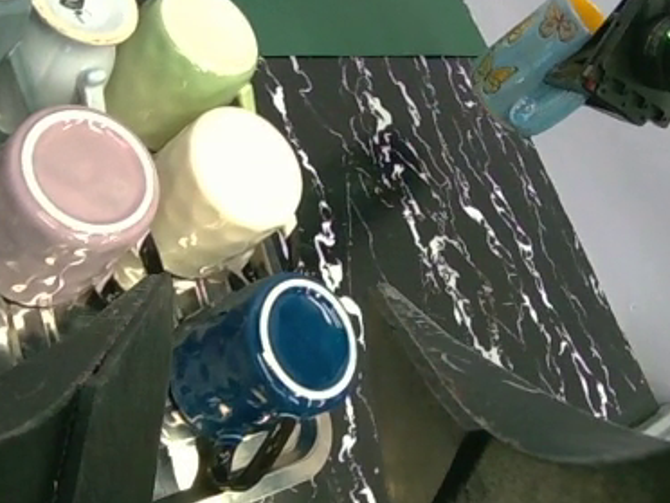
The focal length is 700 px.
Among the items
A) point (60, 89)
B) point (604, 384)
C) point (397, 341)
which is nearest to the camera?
point (397, 341)

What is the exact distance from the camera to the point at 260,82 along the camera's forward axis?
1.923ft

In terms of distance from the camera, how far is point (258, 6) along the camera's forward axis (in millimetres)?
620

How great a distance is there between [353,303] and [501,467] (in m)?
0.492

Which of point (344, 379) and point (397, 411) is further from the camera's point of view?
point (344, 379)

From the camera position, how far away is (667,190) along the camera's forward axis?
0.822 m

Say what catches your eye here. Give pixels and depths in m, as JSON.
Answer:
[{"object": "dark blue mug", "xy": [265, 359], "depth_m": 0.377}]

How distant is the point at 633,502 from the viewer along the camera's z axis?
0.049m

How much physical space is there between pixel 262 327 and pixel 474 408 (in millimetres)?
303

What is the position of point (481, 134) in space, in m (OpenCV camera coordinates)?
(0.162, -0.131, 0.786)

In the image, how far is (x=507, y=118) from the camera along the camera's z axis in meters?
0.652

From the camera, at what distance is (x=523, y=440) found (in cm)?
7.1

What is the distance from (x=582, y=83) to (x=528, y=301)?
9.94 inches

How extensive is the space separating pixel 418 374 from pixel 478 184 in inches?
26.05

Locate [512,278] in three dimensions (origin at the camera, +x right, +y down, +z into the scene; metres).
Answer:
(0.175, 0.026, 0.714)

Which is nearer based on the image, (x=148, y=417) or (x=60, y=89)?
(x=148, y=417)

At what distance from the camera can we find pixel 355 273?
574 mm

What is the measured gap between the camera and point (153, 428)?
0.123 metres
